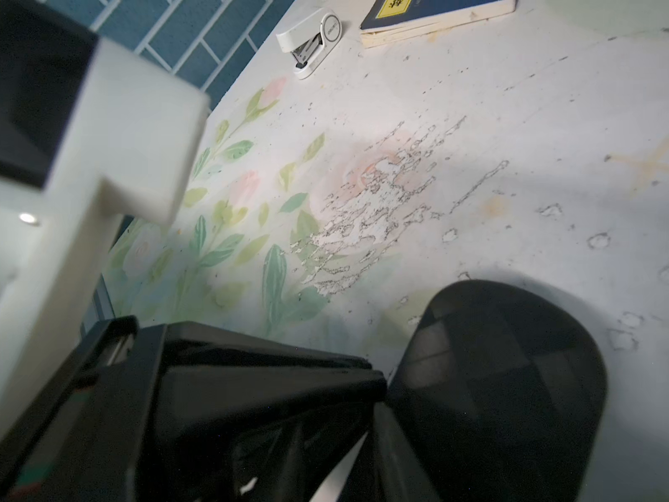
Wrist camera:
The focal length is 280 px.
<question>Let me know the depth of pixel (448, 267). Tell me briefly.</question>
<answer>15.2 cm or so.</answer>
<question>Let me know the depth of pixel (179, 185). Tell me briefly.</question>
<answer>6.7 cm or so.</answer>
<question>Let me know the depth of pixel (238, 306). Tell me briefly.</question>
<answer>21.9 cm or so.</answer>
